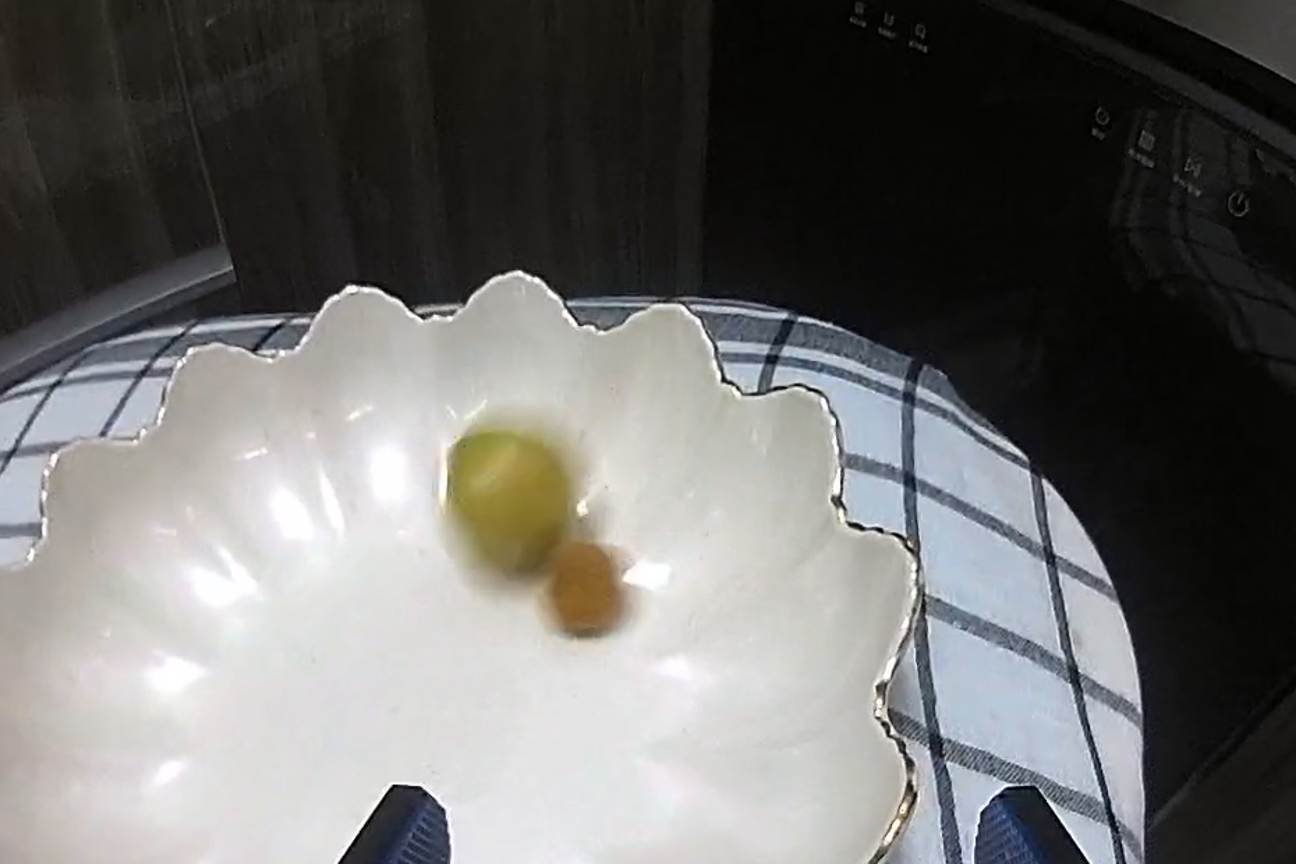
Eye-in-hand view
Say which is nearer to the lens: the small yellow fruit at (509, 496) or the black appliance at (1190, 213).
the small yellow fruit
Set the gripper width for the small yellow fruit at (509, 496): how wide is it?
42 mm
Estimate the true distance between the black appliance at (1190, 213) and the small brown-speckled fruit at (587, 572).
312 mm
Where along the depth axis is the small brown-speckled fruit at (587, 572), counting from the camera?
275 mm
